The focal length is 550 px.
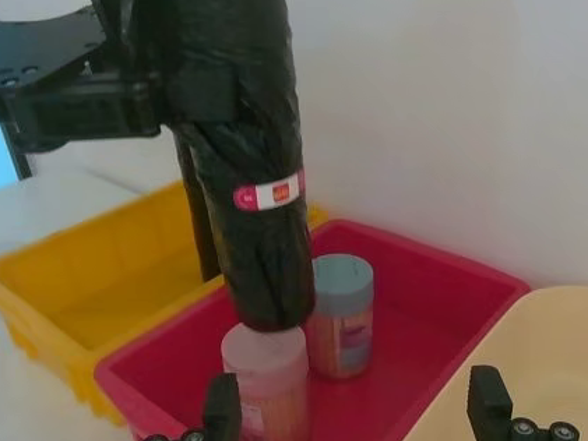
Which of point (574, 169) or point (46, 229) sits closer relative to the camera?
point (574, 169)

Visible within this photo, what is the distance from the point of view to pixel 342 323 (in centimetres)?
36.5

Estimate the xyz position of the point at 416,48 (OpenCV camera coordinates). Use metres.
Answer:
(0.087, -0.121, 0.390)

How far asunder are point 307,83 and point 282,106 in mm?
265

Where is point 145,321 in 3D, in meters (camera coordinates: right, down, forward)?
(-0.097, 0.067, 0.362)

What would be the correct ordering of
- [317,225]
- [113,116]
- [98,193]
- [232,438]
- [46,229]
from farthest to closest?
1. [98,193]
2. [46,229]
3. [317,225]
4. [113,116]
5. [232,438]

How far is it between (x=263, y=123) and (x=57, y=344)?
9.01 inches

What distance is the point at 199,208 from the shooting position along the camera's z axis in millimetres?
472

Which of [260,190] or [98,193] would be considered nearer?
[260,190]

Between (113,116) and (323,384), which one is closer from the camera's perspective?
(113,116)

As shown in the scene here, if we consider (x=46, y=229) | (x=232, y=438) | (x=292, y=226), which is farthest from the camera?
(x=46, y=229)

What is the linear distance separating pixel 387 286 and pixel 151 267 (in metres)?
0.238

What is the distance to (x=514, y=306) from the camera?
33.9cm

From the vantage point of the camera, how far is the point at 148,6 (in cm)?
21.4

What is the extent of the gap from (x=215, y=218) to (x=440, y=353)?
9.56 inches

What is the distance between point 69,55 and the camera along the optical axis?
0.711 ft

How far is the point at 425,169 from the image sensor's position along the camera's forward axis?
1.397 feet

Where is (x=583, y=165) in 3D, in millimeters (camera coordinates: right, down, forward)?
(183, -35, 338)

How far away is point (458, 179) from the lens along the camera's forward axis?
16.05 inches

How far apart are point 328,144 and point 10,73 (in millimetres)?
306

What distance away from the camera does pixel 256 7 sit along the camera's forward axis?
0.664 feet

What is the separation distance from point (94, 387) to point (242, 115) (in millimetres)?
236

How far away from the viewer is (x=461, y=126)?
0.389 meters
